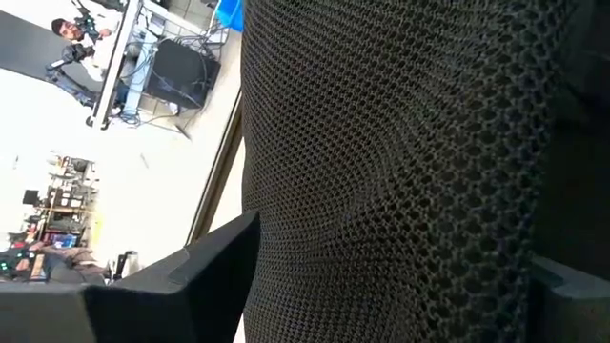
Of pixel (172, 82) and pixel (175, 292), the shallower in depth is pixel (175, 292).
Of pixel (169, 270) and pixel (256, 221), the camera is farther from pixel (256, 221).
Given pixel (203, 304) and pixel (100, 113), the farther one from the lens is pixel (100, 113).
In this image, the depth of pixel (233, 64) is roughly 258.9 centimeters.
